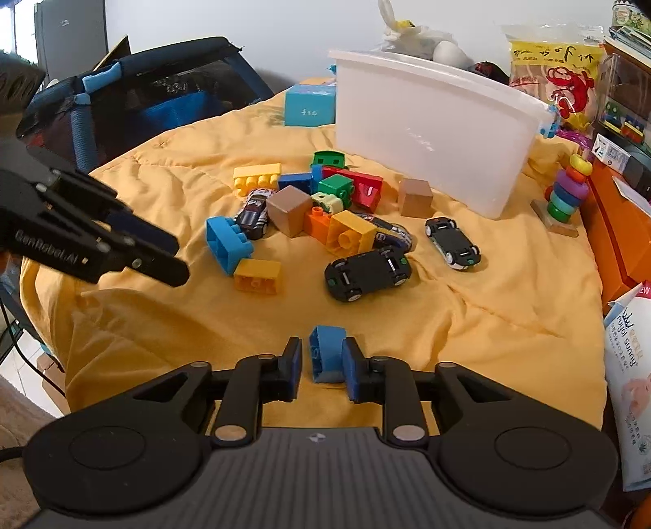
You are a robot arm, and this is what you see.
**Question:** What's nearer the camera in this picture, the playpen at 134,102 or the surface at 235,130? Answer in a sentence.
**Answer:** That would be the surface at 235,130.

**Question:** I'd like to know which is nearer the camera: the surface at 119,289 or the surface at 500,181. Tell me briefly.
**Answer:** the surface at 119,289

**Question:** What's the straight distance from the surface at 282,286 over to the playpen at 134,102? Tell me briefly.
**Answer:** Around 78.1 centimeters, point to point.

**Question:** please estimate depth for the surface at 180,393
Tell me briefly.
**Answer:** Maybe 7.1 centimeters.

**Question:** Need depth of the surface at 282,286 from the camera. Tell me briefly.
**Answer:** About 22.1 centimeters from the camera.

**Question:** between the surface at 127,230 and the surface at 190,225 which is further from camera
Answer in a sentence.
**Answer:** The more distant is the surface at 190,225.

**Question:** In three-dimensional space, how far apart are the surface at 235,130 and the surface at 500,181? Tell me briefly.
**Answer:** About 37.4 centimeters, straight-line.

